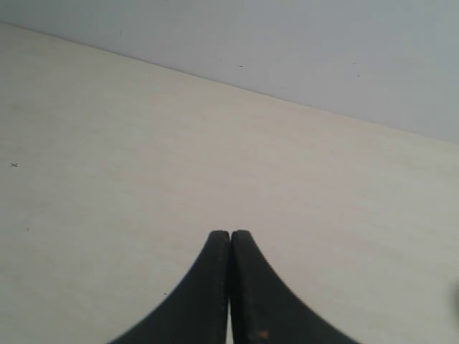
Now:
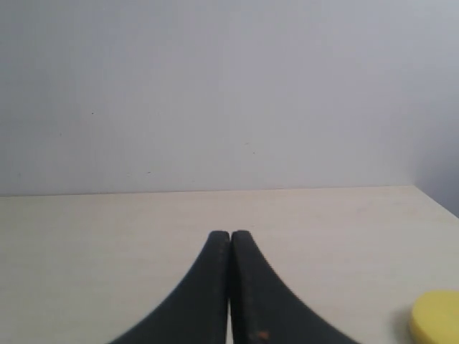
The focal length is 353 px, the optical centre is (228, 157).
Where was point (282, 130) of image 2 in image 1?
[400, 61]
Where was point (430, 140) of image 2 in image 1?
out of view
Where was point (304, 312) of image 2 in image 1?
on the gripper
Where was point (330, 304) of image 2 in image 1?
[394, 249]
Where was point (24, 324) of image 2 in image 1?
[109, 168]
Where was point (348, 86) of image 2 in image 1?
out of view
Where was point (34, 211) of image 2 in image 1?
[129, 73]
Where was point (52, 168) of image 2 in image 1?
[152, 36]
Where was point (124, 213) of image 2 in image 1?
[209, 100]
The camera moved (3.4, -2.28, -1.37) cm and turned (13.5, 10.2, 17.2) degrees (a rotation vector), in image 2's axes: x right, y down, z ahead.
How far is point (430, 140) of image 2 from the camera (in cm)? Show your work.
In image 1: out of view, so can't triangulate
Depth ~ 68.0 cm
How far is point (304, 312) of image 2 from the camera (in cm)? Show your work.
In image 1: it moves with the camera, so can't triangulate
Depth ~ 7.2 cm
